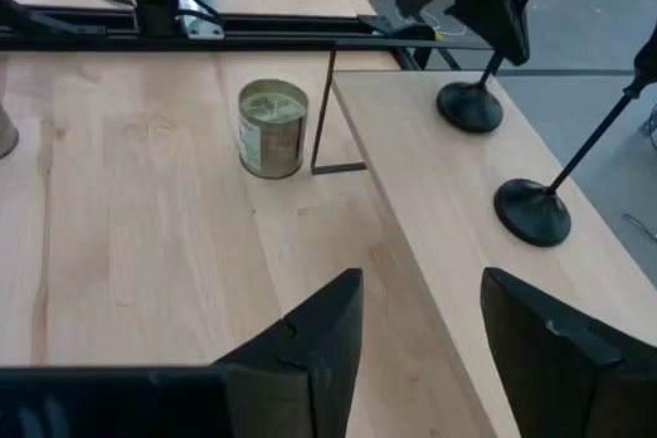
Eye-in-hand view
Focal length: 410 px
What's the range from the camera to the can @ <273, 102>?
455 millimetres

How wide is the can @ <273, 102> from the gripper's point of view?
70 millimetres

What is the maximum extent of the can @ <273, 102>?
112 millimetres

